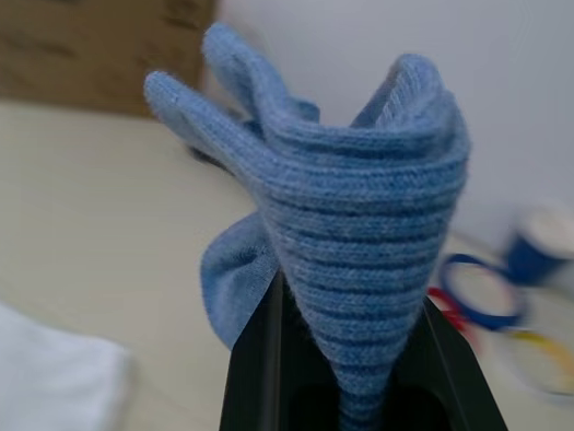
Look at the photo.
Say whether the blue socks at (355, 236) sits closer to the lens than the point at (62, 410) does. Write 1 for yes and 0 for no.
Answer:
1
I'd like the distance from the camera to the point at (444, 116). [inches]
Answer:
2.4 in
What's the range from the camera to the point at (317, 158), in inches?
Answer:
2.2 in
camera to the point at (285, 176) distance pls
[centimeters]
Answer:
5.6 cm
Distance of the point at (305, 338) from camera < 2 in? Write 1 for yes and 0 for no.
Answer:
0
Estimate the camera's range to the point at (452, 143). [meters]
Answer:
0.058 m
